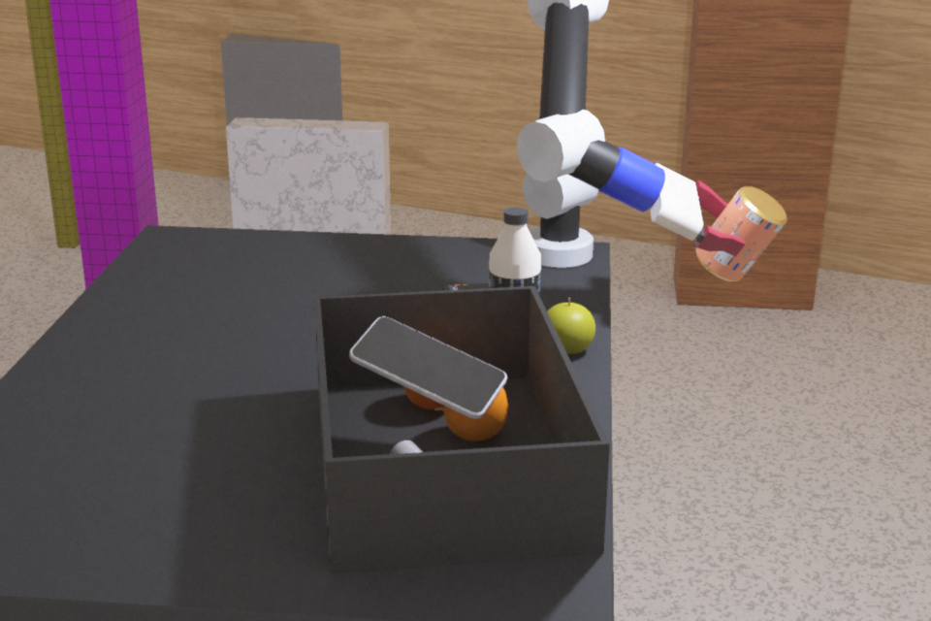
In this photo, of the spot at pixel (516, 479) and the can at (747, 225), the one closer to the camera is the spot at pixel (516, 479).
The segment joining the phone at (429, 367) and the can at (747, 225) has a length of 0.52 m.
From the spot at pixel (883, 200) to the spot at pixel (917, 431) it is 1.04 m.
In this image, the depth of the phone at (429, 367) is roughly 1.39 m.
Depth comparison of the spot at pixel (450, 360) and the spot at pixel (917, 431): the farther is the spot at pixel (917, 431).
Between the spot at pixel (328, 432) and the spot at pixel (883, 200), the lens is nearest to the spot at pixel (328, 432).
